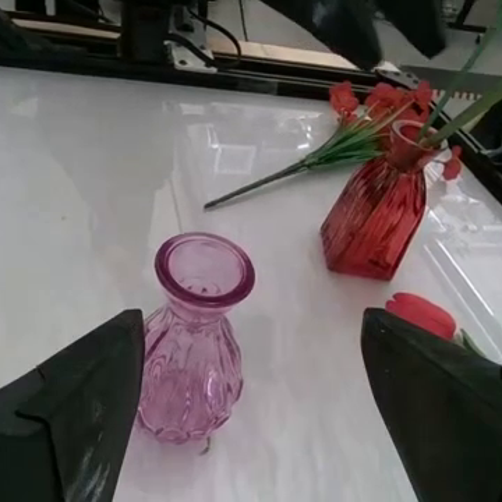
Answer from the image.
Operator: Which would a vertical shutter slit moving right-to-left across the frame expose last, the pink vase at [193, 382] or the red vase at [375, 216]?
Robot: The pink vase
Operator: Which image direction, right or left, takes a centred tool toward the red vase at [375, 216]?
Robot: Right
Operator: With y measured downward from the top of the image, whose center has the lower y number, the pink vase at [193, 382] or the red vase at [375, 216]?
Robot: The red vase
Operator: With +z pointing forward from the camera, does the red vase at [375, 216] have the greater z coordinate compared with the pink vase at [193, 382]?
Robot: Yes
